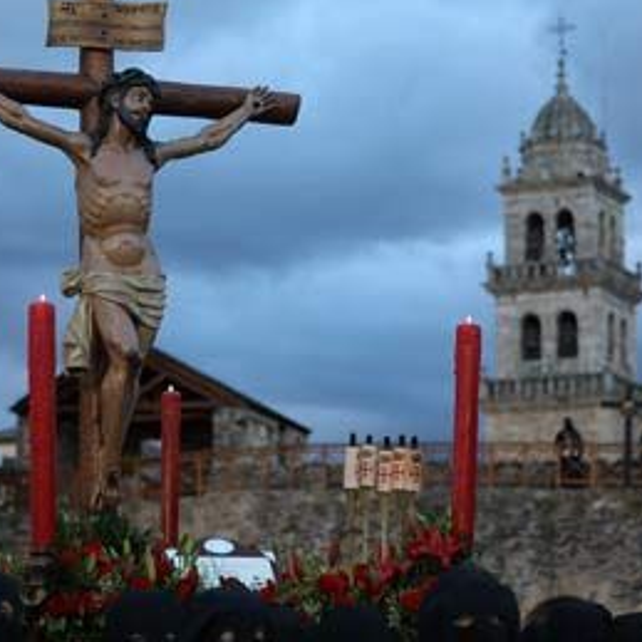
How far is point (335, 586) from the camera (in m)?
7.379
